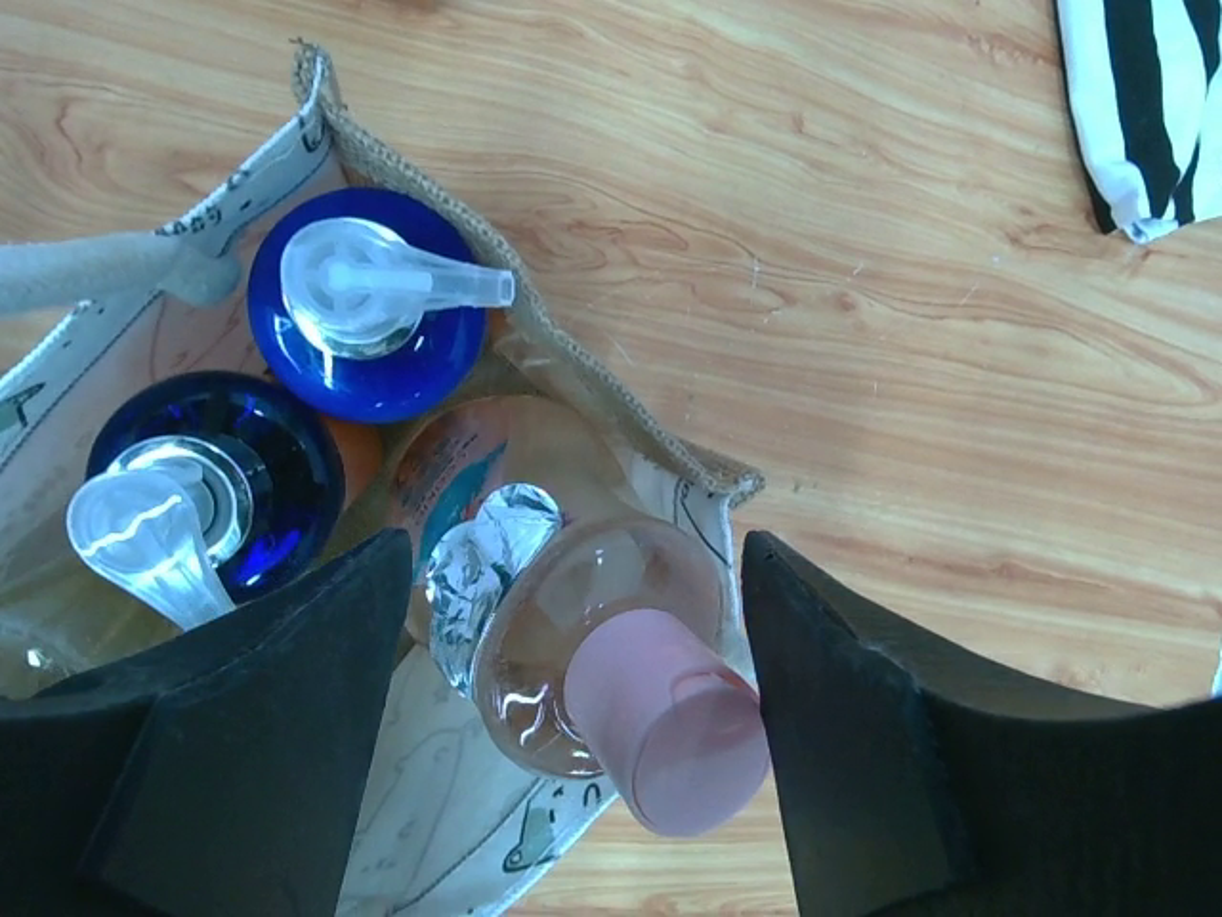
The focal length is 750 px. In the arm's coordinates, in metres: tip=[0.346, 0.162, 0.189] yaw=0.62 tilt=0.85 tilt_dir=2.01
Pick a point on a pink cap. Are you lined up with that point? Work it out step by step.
Pink cap: at (667, 736)
Going straight down, the gripper lands at: (573, 551)
Offset right in the image ≈ 0.009 m
Offset up in the image ≈ -0.024 m
Image right, in the arm's axes = (cos(yaw), sin(yaw)) = (cos(0.62), sin(0.62)) = (0.814, 0.581)
Image up, in the arm's axes = (-sin(yaw), cos(yaw)) = (-0.581, 0.814)
Move = offset right × image right + offset up × image up = 0.009 × (0.814, 0.581) + (-0.024) × (-0.581, 0.814) = (0.021, -0.014) m
Goal = tip + move = (0.346, 0.162) + (0.021, -0.014) = (0.367, 0.148) m
Distance to move = √(0.021² + (-0.014)²) = 0.025 m
Lined up (within 0.02 m)? 0.025 ≥ 0.02, so no
